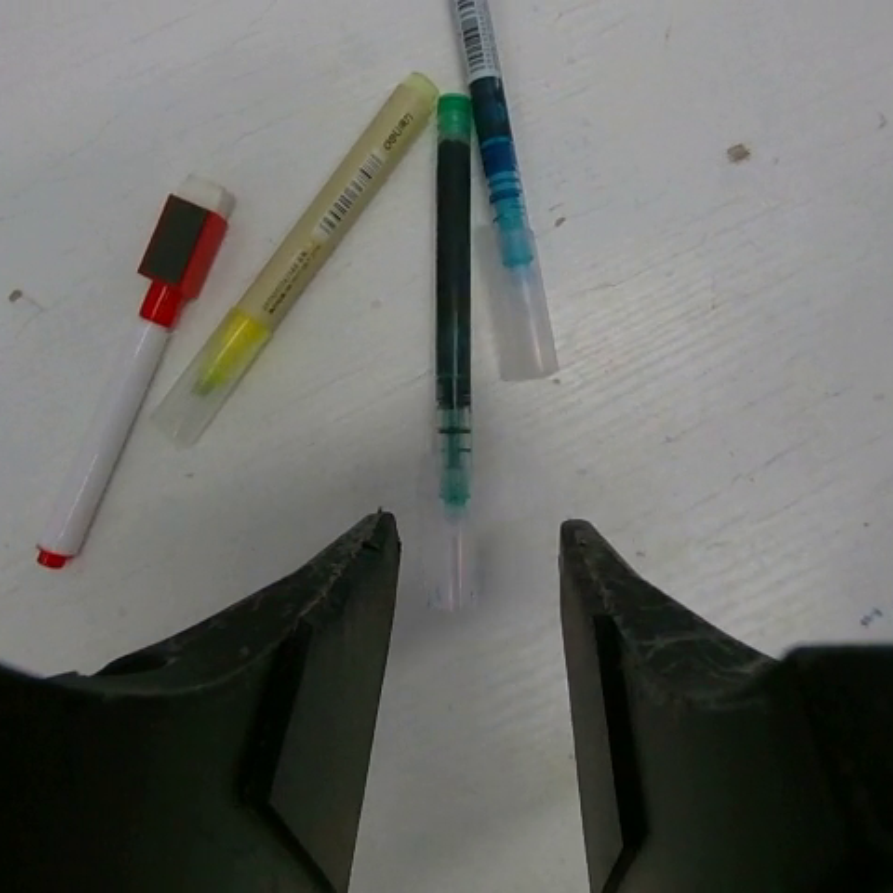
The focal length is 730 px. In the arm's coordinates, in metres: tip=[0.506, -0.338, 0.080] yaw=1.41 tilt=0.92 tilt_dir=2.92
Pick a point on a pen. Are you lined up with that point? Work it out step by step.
Pen: at (237, 343)
Where the gripper would land if it went straight down: (470, 518)
Error right in the image ≈ -0.064 m
Error up in the image ≈ 0.048 m
Image right, in the arm's axes = (cos(yaw), sin(yaw)) = (cos(1.41), sin(1.41)) = (0.160, 0.987)
Image up, in the arm's axes = (-sin(yaw), cos(yaw)) = (-0.987, 0.160)
Move = error right * image right + error up * image up = -0.064 * (0.160, 0.987) + 0.048 * (-0.987, 0.160) = (-0.058, -0.055) m
New position = tip + move = (0.506, -0.338) + (-0.058, -0.055) = (0.448, -0.393) m
Distance to move = sqrt((-0.058)^2 + (-0.055)^2) = 0.080 m
Lined up (within 0.02 m)? 0.080 >= 0.02, so no
